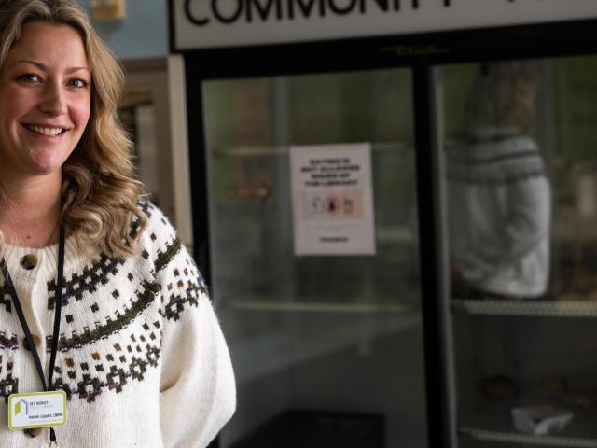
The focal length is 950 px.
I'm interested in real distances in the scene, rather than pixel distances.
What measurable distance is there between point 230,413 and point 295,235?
1.09 m

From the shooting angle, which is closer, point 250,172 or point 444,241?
point 444,241

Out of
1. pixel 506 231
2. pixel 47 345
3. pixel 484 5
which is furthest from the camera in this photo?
pixel 506 231

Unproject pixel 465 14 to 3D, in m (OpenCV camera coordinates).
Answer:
(0.46, -0.58, 2.64)

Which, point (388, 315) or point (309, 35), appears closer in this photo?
point (309, 35)

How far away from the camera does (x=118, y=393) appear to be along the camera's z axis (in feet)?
5.64

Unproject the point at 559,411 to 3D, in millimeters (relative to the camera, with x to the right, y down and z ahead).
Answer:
(847, 609, 3131)

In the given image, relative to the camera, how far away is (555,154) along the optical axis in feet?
10.6

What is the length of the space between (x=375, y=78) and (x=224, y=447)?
4.65 ft

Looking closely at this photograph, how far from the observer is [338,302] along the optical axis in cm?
340

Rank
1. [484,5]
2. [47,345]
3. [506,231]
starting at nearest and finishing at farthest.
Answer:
[47,345] < [484,5] < [506,231]

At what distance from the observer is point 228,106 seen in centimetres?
337

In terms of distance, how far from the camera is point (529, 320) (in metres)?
3.28

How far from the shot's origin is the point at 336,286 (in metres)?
3.58

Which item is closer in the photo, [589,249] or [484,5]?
[484,5]

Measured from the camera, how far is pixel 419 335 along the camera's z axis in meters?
3.47

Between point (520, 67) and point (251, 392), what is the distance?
148 cm

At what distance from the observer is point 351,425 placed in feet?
11.1

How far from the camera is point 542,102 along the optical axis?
3224 mm

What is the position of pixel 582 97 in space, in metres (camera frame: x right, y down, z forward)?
(0.94, -0.42, 3.16)

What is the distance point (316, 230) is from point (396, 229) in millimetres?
481

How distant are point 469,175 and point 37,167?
186 centimetres

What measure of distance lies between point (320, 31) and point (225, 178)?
814mm
